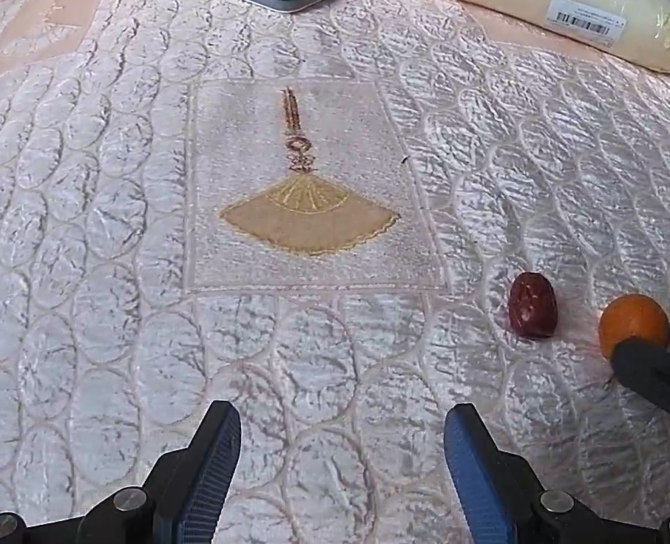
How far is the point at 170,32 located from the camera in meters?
0.266

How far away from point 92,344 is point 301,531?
0.357 ft

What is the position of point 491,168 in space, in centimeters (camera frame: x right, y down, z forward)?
(7.9, -5.3, 21.9)

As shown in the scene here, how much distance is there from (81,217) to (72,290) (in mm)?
40

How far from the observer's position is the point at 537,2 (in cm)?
26.2

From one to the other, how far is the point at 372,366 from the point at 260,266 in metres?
0.061

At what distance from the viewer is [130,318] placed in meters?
0.170

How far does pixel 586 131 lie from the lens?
0.785 ft

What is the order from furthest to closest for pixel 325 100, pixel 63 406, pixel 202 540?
pixel 325 100, pixel 63 406, pixel 202 540

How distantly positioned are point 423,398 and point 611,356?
0.078 meters

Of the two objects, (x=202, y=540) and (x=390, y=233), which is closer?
(x=202, y=540)

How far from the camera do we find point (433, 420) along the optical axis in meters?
0.158

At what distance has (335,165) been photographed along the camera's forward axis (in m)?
0.213

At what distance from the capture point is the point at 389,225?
0.648 ft

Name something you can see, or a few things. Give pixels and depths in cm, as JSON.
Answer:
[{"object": "date", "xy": [532, 307], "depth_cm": 16.5}, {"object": "orange", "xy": [633, 326], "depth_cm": 15.3}]

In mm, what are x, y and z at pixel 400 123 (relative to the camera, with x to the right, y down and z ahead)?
(34, -79, 229)

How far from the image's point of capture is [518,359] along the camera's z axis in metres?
0.172

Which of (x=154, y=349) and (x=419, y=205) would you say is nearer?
(x=154, y=349)
